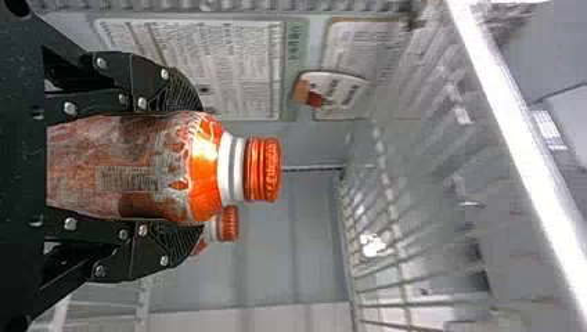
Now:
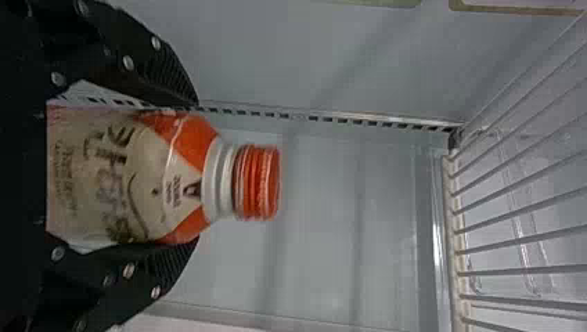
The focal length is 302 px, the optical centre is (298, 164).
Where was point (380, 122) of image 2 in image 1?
[297, 169]
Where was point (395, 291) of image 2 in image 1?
[319, 272]
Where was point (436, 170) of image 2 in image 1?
[337, 193]
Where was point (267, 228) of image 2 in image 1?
[235, 246]
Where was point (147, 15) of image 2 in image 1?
hidden
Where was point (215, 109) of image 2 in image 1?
hidden
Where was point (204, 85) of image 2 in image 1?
hidden
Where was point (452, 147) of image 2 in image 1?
[341, 178]
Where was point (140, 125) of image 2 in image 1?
moved
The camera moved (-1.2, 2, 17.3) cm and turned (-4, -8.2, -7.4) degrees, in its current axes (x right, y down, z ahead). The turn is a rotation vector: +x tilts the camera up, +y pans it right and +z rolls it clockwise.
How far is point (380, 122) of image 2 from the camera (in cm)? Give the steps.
Match in image 1: (297, 169)
Lens distortion: small
Corrected for the turn = (297, 169) rotated by (4, 8.2, 7.4) degrees = (341, 151)
Disparity in x = 341 - 380 = -39 px
Pixels from centre = 341 - 298 = 43 px
Depth = (focal length * move right - pixels from centre * move ahead) / disparity = (302 * (-1.2) - 43 * 17.3) / (-39) = (-362.4 - 743.9) / (-39) = -1106.3 / (-39) = 28.4 cm
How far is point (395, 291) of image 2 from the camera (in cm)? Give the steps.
Match in image 1: (319, 272)
Lens distortion: small
Corrected for the turn = (319, 272) rotated by (4, 8.2, 7.4) degrees = (349, 255)
Disparity in x = 349 - 395 = -46 px
Pixels from centre = 349 - 298 = 51 px
Depth = (focal length * move right - pixels from centre * move ahead) / disparity = (302 * (-1.2) - 51 * 17.3) / (-46) = (-362.4 - 882.3) / (-46) = -1244.7 / (-46) = 27.1 cm
